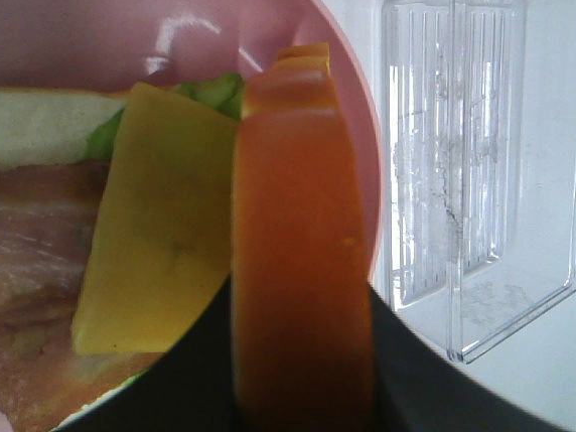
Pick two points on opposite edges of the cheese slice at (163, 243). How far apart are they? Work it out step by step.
Real span: about 7.1 cm
Opposite edges: (138, 352), (196, 103)
Span in pixels = sqrt((196 - 138)^2 + (352 - 103)^2) = 256 px
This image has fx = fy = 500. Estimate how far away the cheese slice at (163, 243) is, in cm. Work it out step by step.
Distance from the camera = focal length * real span / span in pixels = 500 * 7.1 / 256 = 13.9 cm
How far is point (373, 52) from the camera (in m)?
0.251
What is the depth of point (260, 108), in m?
0.077
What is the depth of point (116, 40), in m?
0.169
